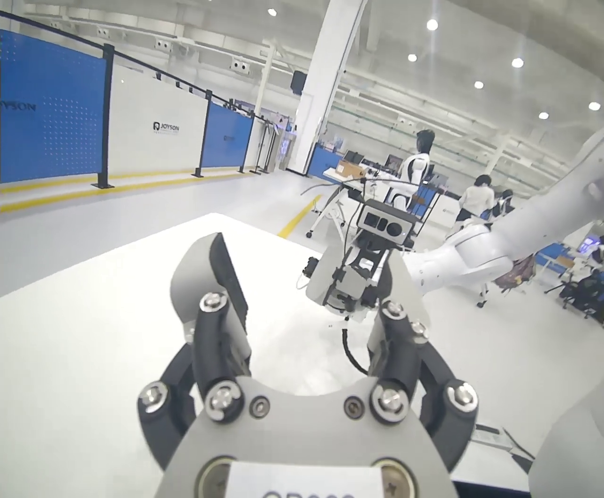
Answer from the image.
further back: the surface at x=419, y=453 or the surface at x=380, y=46 = surface at x=380, y=46
distance the surface at x=380, y=46 to the surface at x=306, y=239 (feet) = 16
depth reading for the surface at x=275, y=92 (feet) = 18
depth of the surface at x=306, y=239 (feet) = 9
Distance (the surface at x=275, y=92, the surface at x=196, y=38) (feet) = 7
the surface at x=279, y=370 camera distance (feet) = 1
the surface at x=196, y=38 distance from lens (feet) = 15
